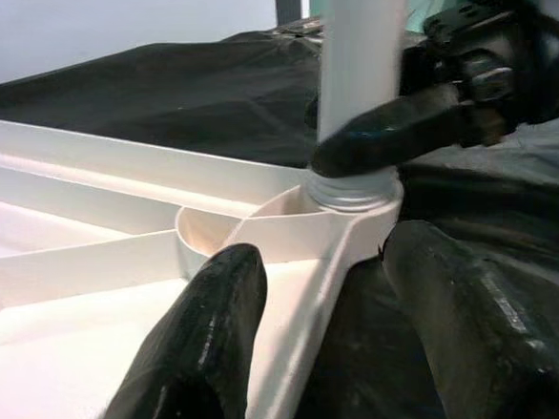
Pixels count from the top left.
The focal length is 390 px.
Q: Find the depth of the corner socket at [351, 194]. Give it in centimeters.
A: 18 cm.
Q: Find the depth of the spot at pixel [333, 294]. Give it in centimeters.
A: 17 cm.
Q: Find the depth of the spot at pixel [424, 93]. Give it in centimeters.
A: 16 cm.
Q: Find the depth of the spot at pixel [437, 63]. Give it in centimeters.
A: 16 cm.
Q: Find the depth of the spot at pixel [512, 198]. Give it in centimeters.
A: 22 cm.
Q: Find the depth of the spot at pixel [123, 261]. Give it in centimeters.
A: 17 cm.
